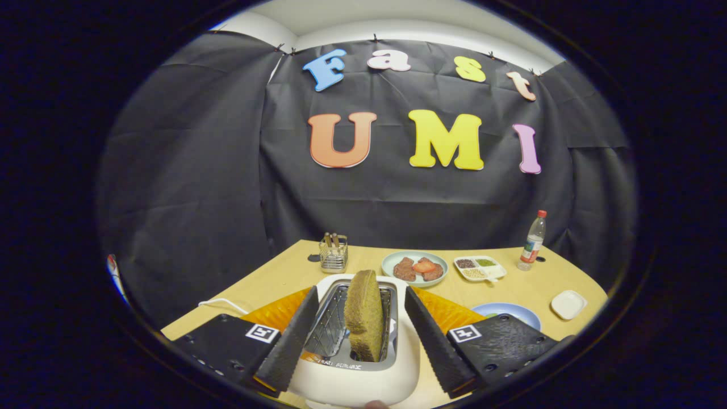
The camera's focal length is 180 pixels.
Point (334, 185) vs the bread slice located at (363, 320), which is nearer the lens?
It's the bread slice located at (363, 320).
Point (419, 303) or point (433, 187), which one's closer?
Closer: point (419, 303)
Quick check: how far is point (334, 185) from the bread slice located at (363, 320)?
Straight line: 73.5 cm.
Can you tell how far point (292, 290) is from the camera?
38.6 cm, roughly.
